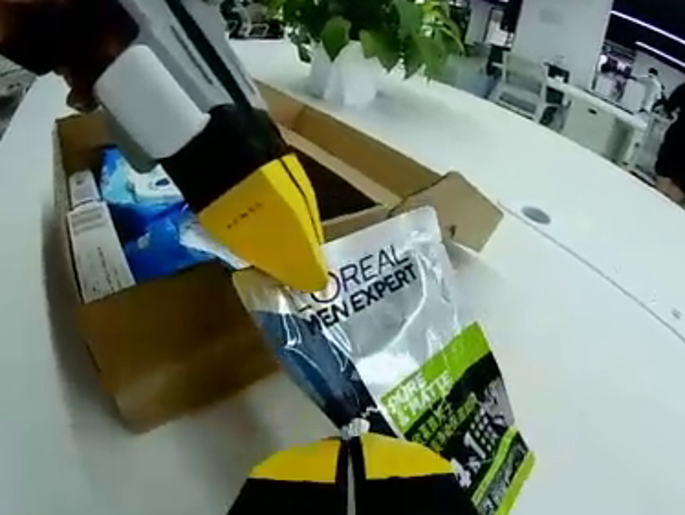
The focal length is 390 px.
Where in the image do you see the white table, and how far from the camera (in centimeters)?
(641,440), 18.3 centimeters

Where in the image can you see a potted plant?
[352,15]

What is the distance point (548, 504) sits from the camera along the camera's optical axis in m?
0.153

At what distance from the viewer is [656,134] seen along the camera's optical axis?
199.4 centimetres

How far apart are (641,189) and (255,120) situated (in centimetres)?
87.9

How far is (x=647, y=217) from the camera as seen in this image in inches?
20.50

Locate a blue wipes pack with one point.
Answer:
(152,213)

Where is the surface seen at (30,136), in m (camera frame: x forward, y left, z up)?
(0.477, 0.537, 0.212)

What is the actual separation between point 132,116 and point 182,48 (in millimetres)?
25

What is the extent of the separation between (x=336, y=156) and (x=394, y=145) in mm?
150

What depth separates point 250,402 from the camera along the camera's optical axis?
7.58 inches

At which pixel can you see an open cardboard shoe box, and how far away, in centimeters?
[180,339], 14.9 centimeters

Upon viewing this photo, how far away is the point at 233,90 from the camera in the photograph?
0.127 m

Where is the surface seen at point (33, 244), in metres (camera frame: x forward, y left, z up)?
(0.266, 0.278, 0.014)

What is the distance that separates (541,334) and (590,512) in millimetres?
143

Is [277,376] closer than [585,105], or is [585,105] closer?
[277,376]

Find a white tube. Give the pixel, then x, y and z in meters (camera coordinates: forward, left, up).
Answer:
(92, 250), at (0.177, 0.135, 0.005)

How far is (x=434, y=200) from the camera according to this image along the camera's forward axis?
0.206 m

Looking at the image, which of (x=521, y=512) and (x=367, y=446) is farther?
(x=521, y=512)

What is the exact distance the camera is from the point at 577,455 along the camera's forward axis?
17.7 cm

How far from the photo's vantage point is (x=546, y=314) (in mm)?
281

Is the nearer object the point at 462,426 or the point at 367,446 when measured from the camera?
the point at 367,446
